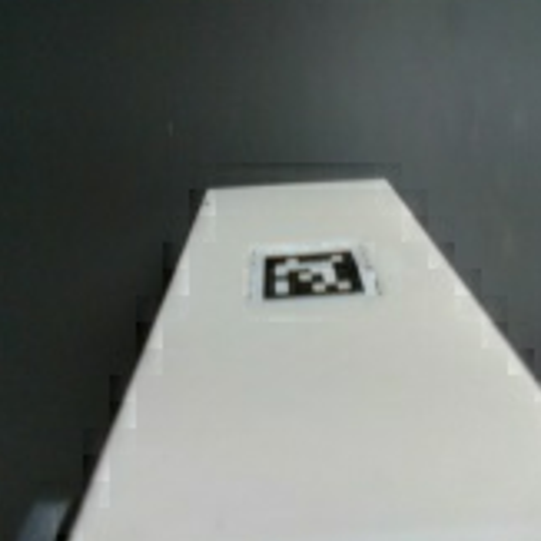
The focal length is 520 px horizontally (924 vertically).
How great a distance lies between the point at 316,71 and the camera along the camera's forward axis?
20.7cm

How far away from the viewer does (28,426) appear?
0.164 meters

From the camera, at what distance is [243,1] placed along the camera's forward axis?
7.96 inches

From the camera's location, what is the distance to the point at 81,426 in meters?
0.167

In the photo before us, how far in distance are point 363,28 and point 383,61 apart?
0.037 feet

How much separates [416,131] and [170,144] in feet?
0.328

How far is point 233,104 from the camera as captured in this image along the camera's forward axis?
0.196 meters

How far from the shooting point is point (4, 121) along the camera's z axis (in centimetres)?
17.5

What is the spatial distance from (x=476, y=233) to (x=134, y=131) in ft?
0.452

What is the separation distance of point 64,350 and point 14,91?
51 millimetres

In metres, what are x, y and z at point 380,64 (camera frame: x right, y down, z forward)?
(0.045, -0.048, 0.214)

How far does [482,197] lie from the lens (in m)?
0.218

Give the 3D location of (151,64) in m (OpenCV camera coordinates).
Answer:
(-0.042, -0.041, 0.190)

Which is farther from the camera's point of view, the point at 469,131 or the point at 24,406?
the point at 469,131

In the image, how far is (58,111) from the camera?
0.588ft

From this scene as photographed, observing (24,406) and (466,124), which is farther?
(466,124)

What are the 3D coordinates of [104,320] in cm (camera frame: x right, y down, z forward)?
(-5.3, 0.9, 17.3)

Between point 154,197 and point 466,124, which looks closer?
point 154,197

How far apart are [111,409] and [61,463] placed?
0.054 feet

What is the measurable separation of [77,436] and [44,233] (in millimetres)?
38

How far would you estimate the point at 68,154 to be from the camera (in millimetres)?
178
